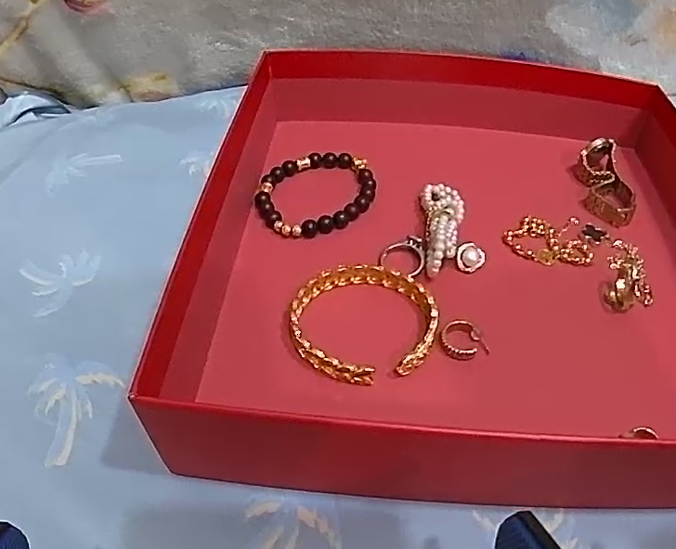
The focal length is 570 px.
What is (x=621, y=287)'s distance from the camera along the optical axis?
24.1 cm

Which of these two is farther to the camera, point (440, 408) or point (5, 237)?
point (5, 237)

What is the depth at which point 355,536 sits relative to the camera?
166 mm

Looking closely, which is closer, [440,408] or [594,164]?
[440,408]

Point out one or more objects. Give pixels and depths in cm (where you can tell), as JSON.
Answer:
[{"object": "gold earring", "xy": [625, 290], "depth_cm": 24.1}, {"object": "small hoop", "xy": [464, 338]}, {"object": "tangled gold chain", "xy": [551, 239]}, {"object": "gold cuff bangle", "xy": [365, 327]}, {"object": "dark beaded bracelet", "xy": [316, 199]}, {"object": "red tray", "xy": [444, 471], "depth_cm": 15.8}]

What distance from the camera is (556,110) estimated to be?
1.062 feet

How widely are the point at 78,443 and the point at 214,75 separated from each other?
32.6cm

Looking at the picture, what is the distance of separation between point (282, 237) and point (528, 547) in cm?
19.8

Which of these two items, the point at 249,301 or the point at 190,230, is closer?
the point at 190,230

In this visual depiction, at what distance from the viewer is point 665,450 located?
0.140m

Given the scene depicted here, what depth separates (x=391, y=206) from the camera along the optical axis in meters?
0.286

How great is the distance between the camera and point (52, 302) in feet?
0.816

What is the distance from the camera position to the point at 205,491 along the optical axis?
0.580 ft

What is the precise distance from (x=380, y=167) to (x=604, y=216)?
0.407 ft

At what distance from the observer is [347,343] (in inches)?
8.84

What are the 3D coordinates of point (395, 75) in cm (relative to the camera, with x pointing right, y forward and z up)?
(3.6, 32.2, 11.7)

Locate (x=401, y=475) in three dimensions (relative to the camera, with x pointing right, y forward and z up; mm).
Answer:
(20, 162, -59)

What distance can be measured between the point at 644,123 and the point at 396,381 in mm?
246
